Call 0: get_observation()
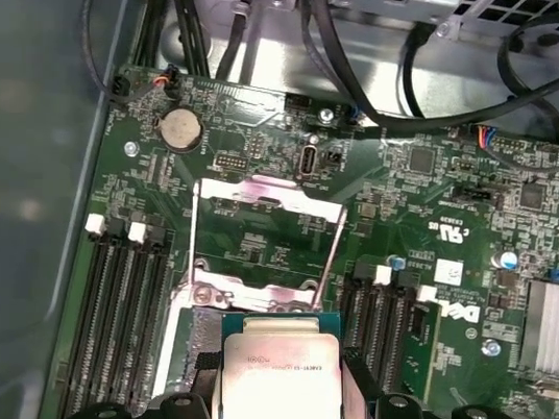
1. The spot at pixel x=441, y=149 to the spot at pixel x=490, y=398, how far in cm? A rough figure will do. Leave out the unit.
12
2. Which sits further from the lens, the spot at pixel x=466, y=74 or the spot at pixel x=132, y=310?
spot at pixel x=466, y=74
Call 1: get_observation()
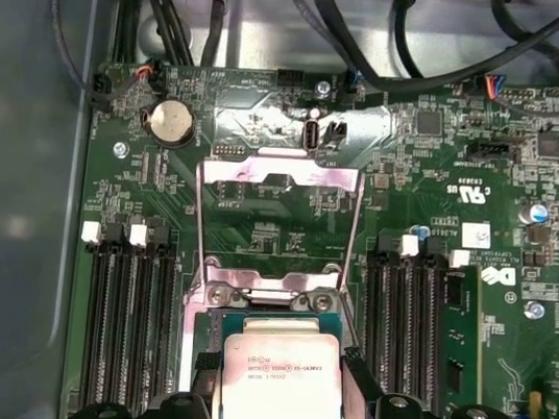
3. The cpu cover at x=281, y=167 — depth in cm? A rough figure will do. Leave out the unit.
15
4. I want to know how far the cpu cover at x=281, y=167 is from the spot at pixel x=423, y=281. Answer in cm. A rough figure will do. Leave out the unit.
9
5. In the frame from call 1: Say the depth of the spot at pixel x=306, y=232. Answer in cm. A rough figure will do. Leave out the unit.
19
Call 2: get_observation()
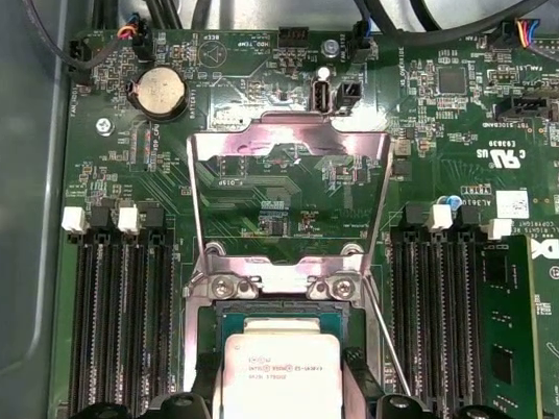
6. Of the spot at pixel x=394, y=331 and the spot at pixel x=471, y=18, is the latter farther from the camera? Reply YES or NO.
YES.
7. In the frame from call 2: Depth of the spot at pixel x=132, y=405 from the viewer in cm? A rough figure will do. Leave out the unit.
16
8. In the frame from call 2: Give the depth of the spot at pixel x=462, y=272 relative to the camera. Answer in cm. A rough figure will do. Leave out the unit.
16
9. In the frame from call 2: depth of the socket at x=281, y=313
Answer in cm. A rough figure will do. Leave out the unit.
16
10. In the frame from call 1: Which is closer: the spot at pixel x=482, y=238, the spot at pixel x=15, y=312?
spot at pixel x=15, y=312
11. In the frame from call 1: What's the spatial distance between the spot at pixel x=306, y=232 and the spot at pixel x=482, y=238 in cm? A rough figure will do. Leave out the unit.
8
